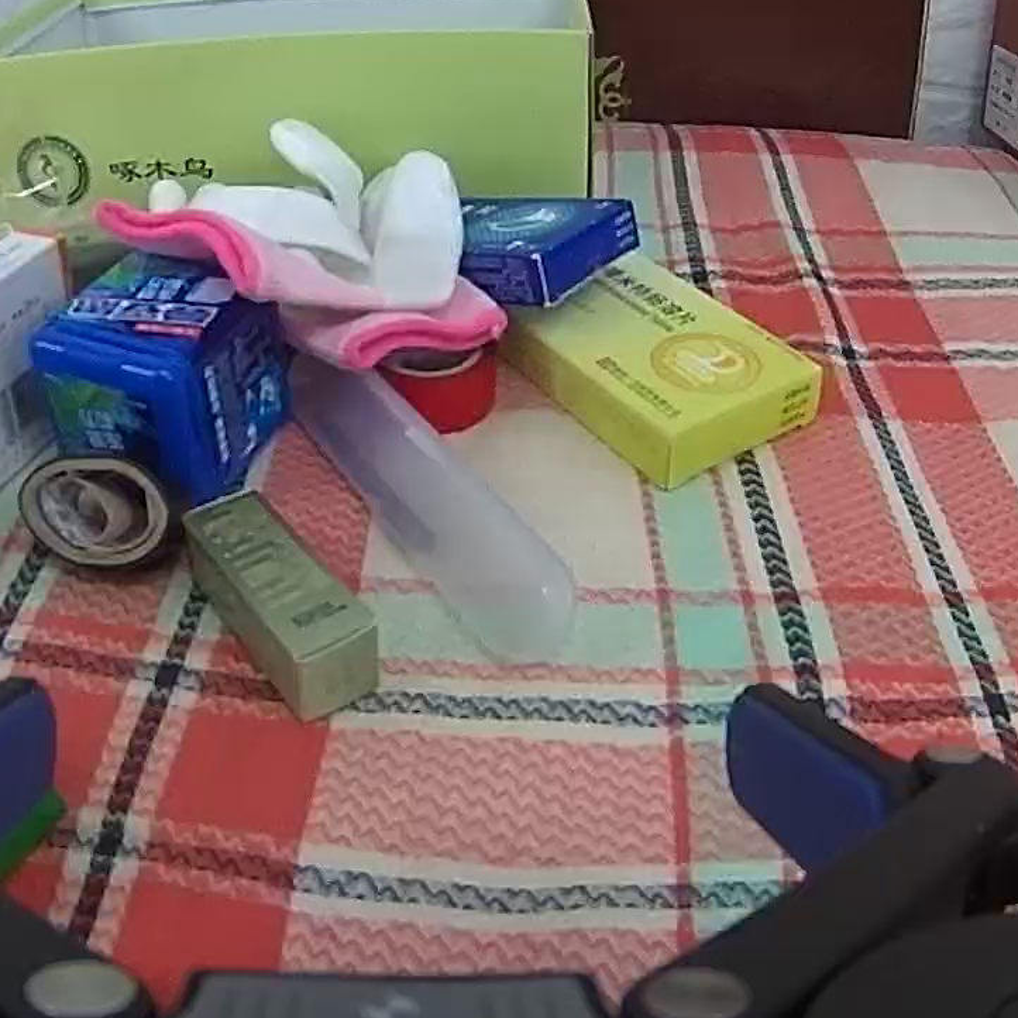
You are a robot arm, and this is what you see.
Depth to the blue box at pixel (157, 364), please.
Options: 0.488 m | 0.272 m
0.272 m
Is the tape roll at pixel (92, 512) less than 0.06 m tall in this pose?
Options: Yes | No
Yes
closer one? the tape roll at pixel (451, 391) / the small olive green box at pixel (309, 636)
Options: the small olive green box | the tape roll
the small olive green box
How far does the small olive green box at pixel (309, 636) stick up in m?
0.021 m.
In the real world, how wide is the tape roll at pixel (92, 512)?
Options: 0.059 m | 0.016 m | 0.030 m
0.030 m
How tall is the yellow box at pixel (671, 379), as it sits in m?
0.018 m.
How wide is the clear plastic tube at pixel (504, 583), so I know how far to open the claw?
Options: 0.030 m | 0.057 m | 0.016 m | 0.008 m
0.030 m
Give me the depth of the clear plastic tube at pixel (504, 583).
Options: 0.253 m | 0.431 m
0.253 m
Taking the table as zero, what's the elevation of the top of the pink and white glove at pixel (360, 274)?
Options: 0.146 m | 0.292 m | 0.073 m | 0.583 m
0.073 m
